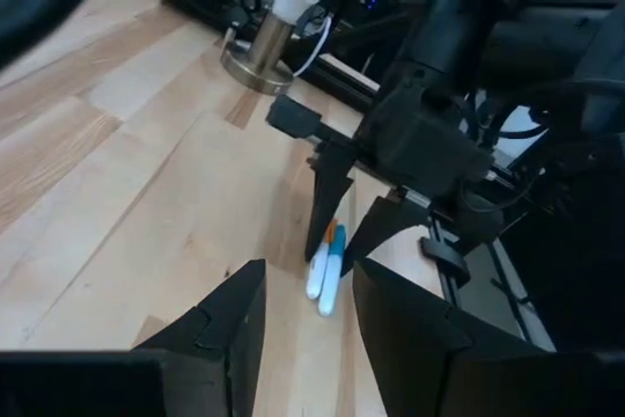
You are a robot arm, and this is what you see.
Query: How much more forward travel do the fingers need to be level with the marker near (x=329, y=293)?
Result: 137 millimetres.
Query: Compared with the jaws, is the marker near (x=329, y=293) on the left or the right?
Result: Right.
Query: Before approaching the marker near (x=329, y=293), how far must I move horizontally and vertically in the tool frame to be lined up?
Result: Right: 25 millimetres and down: 91 millimetres.
